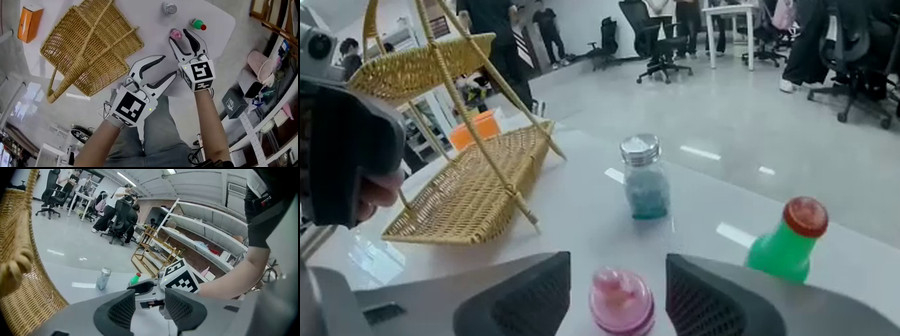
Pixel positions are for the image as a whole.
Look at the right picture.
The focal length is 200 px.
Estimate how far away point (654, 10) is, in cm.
271.2
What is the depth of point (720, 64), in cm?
249.3
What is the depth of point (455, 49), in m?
0.167
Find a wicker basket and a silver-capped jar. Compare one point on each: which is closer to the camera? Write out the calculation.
Wicker basket: pixel (476, 176), depth ≈ 31.5 cm
Silver-capped jar: pixel (645, 176), depth ≈ 16.5 cm
Comparison: 16.5 < 31.5
Closer: silver-capped jar
